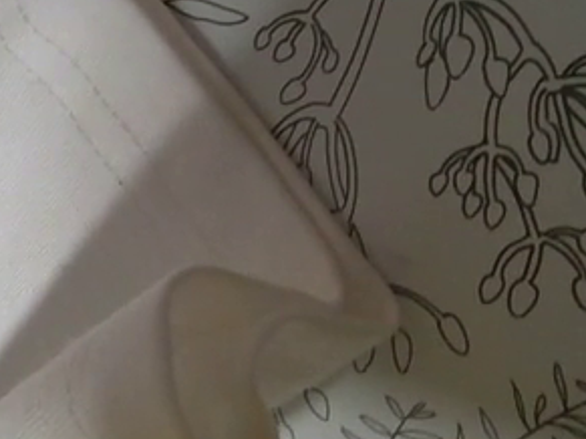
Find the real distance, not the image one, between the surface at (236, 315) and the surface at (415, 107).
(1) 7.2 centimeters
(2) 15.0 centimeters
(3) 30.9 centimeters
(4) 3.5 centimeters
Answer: (4) 3.5 centimeters
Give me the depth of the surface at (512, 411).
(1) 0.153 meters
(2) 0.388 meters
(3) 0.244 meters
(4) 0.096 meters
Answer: (4) 0.096 meters
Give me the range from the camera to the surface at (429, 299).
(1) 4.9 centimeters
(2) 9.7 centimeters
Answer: (2) 9.7 centimeters
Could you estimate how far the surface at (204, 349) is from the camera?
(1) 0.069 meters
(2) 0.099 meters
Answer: (2) 0.099 meters
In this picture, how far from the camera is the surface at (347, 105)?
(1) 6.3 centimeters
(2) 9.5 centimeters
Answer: (2) 9.5 centimeters
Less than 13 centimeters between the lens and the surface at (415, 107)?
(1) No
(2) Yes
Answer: (2) Yes
